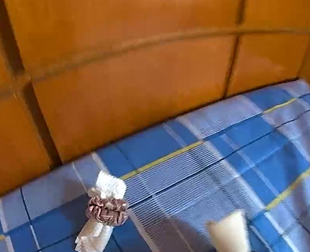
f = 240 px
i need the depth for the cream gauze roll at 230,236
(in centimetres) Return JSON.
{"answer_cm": 23.0}
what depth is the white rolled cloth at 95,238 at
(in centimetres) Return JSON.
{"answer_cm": 25.2}
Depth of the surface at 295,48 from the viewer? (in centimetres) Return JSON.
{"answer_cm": 56.0}
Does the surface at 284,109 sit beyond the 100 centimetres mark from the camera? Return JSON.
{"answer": false}
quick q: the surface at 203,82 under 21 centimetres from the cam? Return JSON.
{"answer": false}
